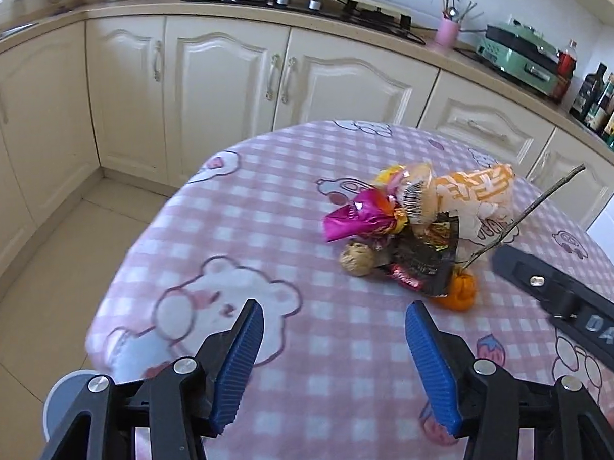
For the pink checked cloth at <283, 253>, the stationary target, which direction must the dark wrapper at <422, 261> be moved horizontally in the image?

Left.

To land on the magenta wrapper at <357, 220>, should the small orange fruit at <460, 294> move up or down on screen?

Up.

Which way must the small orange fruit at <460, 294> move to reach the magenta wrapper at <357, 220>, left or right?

Left.

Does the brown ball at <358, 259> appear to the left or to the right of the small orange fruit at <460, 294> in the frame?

Left.

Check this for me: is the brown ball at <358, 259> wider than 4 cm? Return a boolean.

False

